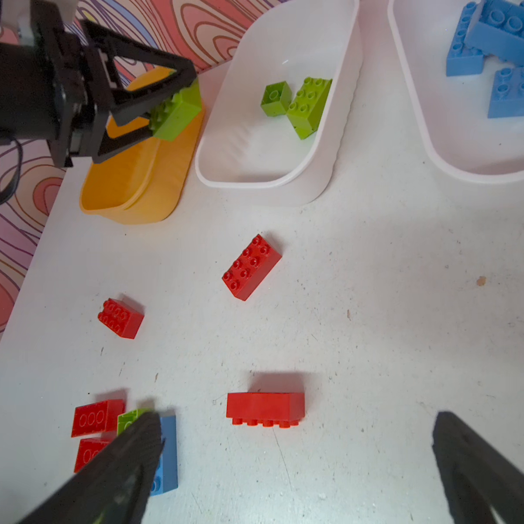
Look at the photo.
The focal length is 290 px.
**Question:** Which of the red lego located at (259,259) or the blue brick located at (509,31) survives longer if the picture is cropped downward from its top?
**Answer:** the red lego

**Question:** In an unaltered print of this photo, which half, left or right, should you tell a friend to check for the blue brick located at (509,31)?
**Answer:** right

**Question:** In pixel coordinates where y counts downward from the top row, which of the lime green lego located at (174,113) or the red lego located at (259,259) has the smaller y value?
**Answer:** the lime green lego

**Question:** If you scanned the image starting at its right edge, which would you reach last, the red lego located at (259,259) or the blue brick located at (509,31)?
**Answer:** the red lego

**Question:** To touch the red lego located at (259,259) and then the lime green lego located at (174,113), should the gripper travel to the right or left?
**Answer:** left

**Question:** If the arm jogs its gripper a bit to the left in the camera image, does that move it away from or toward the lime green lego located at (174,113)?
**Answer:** toward

